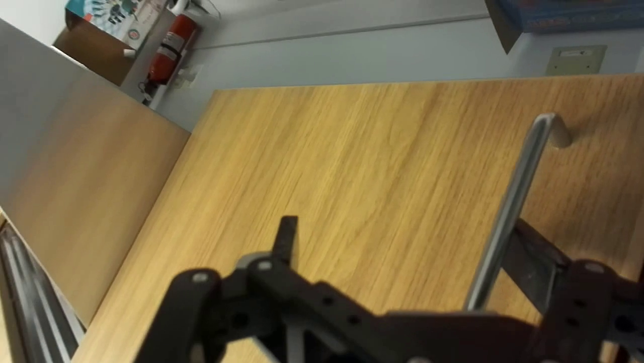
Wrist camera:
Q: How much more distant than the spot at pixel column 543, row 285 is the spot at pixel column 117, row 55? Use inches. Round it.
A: 49
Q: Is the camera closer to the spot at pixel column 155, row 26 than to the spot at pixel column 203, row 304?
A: No.
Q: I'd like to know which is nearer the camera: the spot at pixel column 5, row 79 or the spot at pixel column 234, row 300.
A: spot at pixel column 234, row 300
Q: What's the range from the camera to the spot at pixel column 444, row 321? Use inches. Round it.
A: 4
